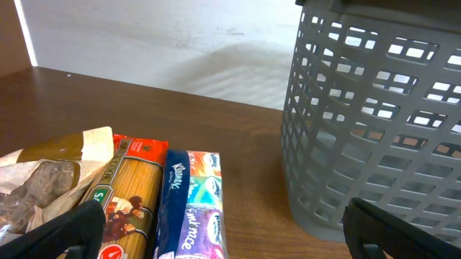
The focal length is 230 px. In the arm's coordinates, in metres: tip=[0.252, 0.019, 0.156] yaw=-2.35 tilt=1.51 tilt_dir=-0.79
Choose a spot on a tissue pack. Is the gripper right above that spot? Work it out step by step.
Tissue pack: pixel (191, 208)
Going straight down, the gripper lands: below the image
Gap right in the image ≈ -0.022 m
Gap up in the image ≈ 0.095 m
Image right, in the arm's axes = (cos(yaw), sin(yaw)) = (cos(-2.35), sin(-2.35)) = (-0.703, -0.711)
Image up, in the arm's axes = (-sin(yaw), cos(yaw)) = (0.711, -0.703)
Move = gap right × image right + gap up × image up = -0.022 × (-0.703, -0.711) + 0.095 × (0.711, -0.703) = (0.083, -0.051) m
New position = tip + move = (0.252, 0.019) + (0.083, -0.051) = (0.335, -0.032) m
Length of the move = √(0.083² + (-0.051)²) = 0.097 m
Lined up (within 0.02 m)? 0.097 ≥ 0.02, so no
